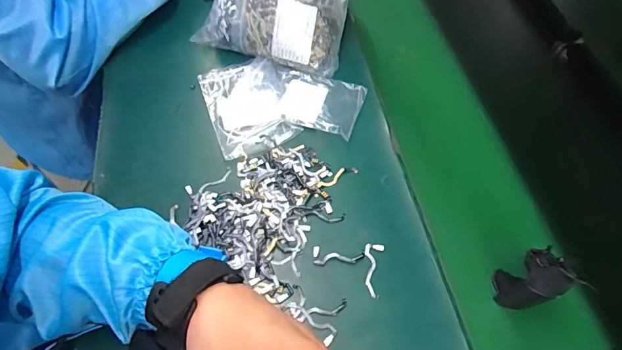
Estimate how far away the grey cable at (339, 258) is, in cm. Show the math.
Opposite edges: (315, 260), (365, 256)
True size: about 4.9 cm
Size in pixels = sqrt((365 - 315)^2 + (260 - 256)^2) = 50 px
Focal length: about 400 px
Distance = focal length * true size / size in pixels = 400 * 4.9 / 50 = 39.2 cm
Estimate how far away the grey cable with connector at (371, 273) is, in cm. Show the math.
Opposite edges: (379, 244), (371, 297)
True size: about 5.3 cm
Size in pixels = sqrt((379 - 371)^2 + (297 - 244)^2) = 54 px
Distance = focal length * true size / size in pixels = 400 * 5.3 / 54 = 39.3 cm
